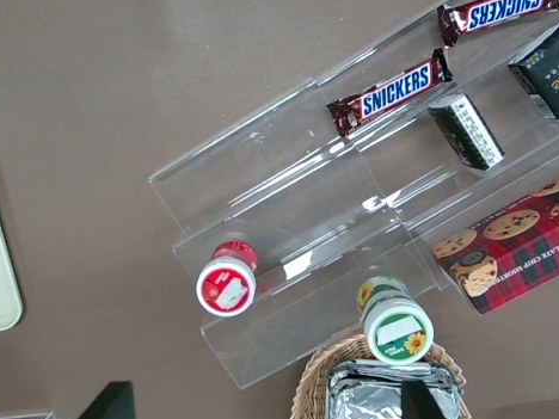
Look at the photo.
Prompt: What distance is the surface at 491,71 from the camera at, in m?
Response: Roughly 0.523 meters from the viewpoint.

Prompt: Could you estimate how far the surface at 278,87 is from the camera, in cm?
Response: Around 54.5 centimeters.

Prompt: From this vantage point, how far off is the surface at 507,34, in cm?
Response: Its depth is about 51.7 centimeters.

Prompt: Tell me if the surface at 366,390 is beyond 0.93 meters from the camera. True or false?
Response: false

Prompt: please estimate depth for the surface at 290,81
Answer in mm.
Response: About 543 millimeters from the camera.

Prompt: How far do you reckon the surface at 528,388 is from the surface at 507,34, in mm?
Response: Roughly 452 millimeters.

